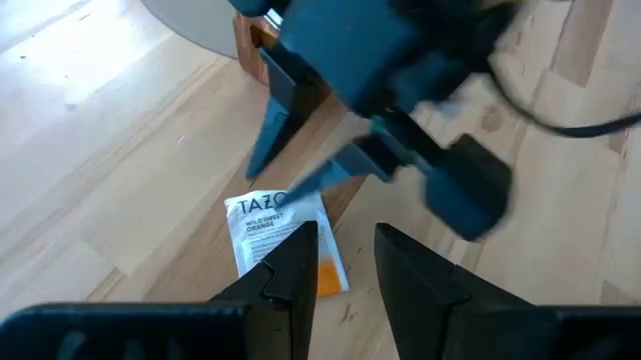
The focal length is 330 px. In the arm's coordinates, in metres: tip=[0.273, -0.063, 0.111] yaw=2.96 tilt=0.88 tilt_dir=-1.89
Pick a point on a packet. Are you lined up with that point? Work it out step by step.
Packet: at (261, 224)
Spot straight below the gripper: (311, 299)
Offset right in the picture ~ -0.035 m
Offset up in the picture ~ 0.048 m
Picture right, in the arm's axes = (cos(yaw), sin(yaw)) = (cos(2.96), sin(2.96)) = (-0.984, 0.181)
Picture up, in the arm's axes = (-sin(yaw), cos(yaw)) = (-0.181, -0.984)
Move = offset right * picture right + offset up * picture up = -0.035 * (-0.984, 0.181) + 0.048 * (-0.181, -0.984) = (0.026, -0.054) m
New position = tip + move = (0.273, -0.063) + (0.026, -0.054) = (0.299, -0.117) m
Distance to move = sqrt(0.026**2 + (-0.054)**2) = 0.060 m
Lined up (within 0.02 m)? 0.060 >= 0.02, so no
